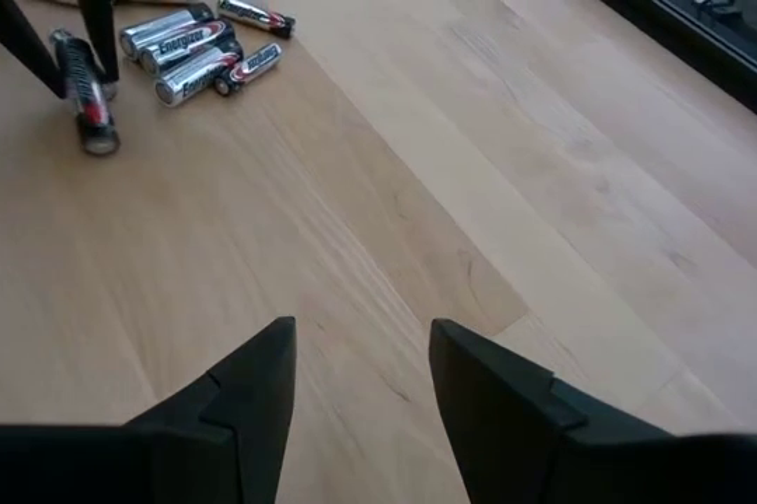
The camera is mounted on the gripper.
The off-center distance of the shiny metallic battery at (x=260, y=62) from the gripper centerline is 1.7 inches left.
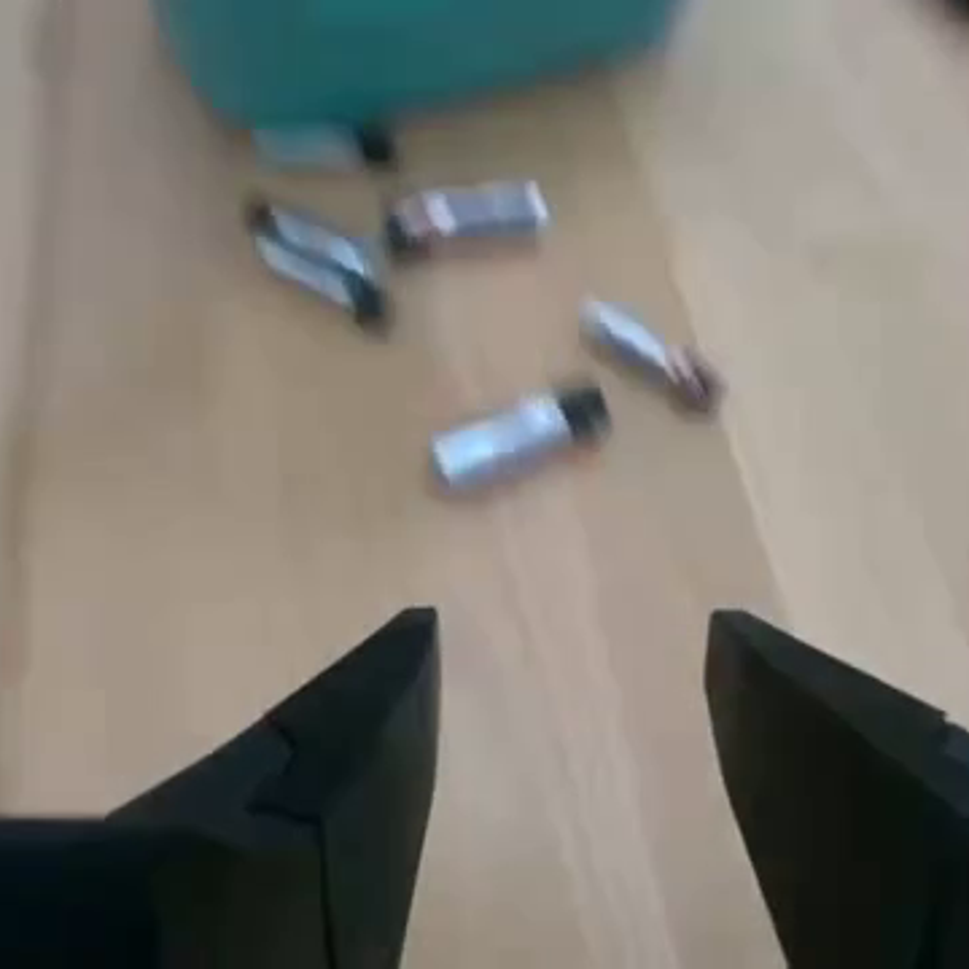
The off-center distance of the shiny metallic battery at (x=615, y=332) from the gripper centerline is 0.9 inches right.
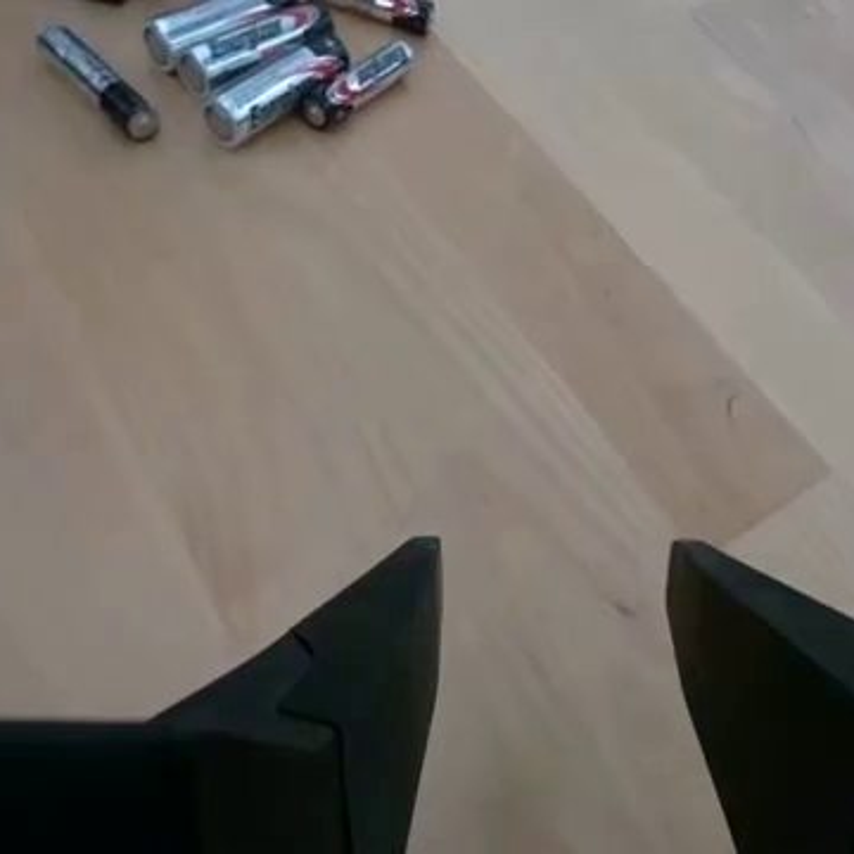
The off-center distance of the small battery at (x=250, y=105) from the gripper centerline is 3.0 inches left.
